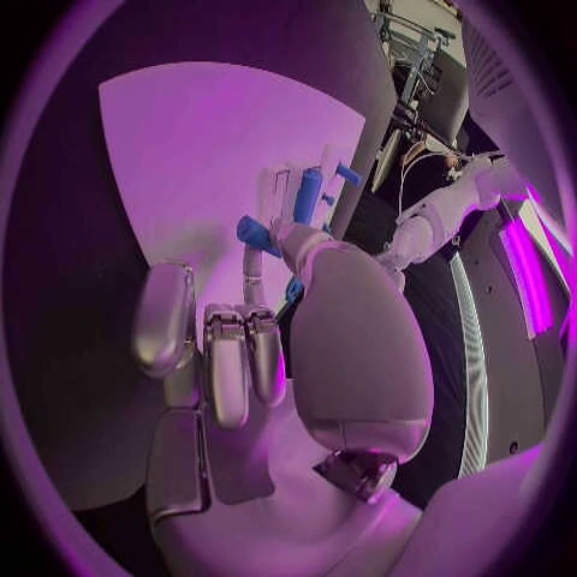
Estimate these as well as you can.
Pixel (322, 136) appears at a camera distance of 16.7 cm.
distance from pixel (166, 196) to pixel (179, 141) is roughly 2.7 cm
Pixel (179, 141) sits 6.5 cm from the camera.
